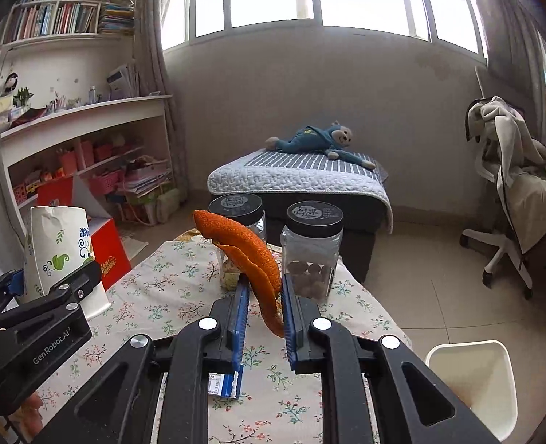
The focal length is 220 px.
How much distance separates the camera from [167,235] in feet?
3.648

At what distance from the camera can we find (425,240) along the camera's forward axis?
3.204 feet

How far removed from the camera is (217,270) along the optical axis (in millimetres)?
468

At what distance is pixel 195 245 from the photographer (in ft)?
1.747

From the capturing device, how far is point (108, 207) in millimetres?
1198

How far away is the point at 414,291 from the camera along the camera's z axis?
2.294 feet

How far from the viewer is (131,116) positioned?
2.919ft

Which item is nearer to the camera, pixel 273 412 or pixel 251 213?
pixel 273 412

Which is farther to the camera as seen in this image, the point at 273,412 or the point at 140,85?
the point at 140,85

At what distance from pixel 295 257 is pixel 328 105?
3.145 ft

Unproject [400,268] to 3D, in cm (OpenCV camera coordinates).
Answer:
(53.8, 19.2, 82.1)

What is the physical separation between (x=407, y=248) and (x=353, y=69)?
92.1cm

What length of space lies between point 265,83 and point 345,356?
124.7 centimetres

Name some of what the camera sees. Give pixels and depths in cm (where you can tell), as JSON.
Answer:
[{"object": "white bin", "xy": [474, 382]}, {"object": "floral tablecloth", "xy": [179, 302], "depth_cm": 38.5}, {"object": "curled orange peel", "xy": [246, 254], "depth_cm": 11.5}]

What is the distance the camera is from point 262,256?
0.376 ft

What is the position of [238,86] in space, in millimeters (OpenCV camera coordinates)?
(-186, -749, 1071)

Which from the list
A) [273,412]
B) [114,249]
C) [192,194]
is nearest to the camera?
[273,412]

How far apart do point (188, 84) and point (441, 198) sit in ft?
5.412
